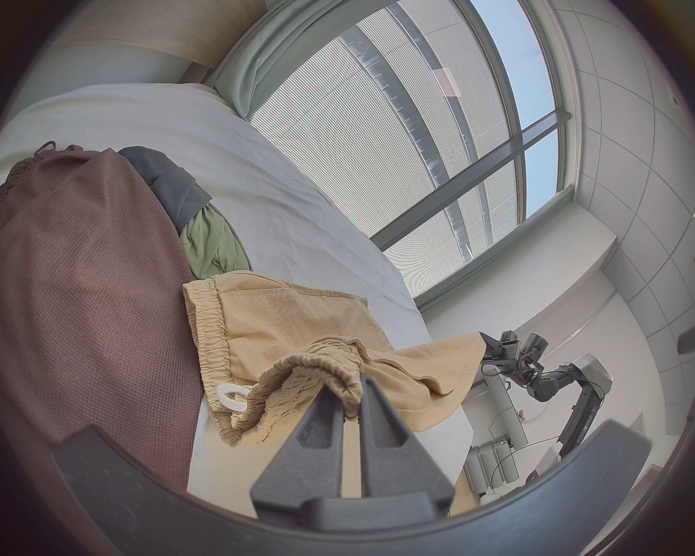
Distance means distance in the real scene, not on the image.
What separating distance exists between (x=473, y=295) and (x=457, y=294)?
0.19 meters

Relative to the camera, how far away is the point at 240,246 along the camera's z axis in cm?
24.9

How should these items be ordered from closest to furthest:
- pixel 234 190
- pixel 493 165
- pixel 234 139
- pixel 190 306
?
pixel 190 306 < pixel 234 190 < pixel 234 139 < pixel 493 165

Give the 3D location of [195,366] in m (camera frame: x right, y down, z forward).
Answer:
(-0.136, 0.079, 0.130)

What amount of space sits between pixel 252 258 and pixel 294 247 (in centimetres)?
14.2

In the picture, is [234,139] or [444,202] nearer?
[234,139]

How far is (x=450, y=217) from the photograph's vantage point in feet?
4.97

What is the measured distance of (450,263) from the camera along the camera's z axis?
194.5 cm

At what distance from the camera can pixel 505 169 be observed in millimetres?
1258

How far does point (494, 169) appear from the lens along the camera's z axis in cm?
116.8

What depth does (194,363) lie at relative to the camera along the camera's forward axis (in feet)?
0.43

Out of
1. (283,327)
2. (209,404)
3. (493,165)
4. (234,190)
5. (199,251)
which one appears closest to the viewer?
(209,404)

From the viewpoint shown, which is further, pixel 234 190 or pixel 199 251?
pixel 234 190

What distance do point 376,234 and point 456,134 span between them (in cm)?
104.7

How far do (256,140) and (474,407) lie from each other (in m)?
3.29

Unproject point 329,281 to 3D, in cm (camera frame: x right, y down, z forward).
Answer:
(-4.6, 0.7, 47.5)

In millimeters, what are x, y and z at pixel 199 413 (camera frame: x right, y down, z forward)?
(-126, 115, 111)

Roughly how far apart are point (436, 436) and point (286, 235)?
71.9 cm

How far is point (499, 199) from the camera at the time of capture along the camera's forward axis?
1482mm

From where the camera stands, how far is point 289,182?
669mm

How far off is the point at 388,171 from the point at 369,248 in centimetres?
59.7

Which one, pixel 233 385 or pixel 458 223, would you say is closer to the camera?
pixel 233 385

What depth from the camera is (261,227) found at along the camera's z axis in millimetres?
357
